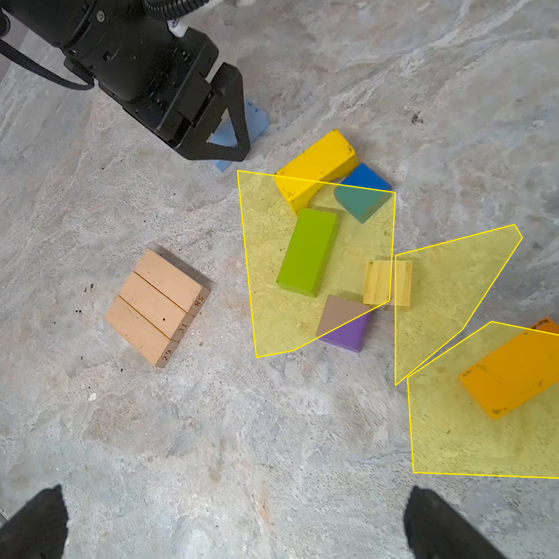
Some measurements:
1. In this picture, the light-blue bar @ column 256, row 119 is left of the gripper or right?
right
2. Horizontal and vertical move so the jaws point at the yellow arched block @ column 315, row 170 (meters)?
0.065 metres right, then 0.040 metres up
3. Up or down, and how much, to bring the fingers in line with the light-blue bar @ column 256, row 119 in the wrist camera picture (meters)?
0.068 metres up
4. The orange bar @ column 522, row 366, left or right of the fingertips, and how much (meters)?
0.167 metres right
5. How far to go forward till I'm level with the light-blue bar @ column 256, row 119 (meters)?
0.305 metres
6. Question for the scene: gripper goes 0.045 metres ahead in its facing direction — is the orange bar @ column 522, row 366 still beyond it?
yes
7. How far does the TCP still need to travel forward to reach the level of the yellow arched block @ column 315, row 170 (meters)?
0.230 metres
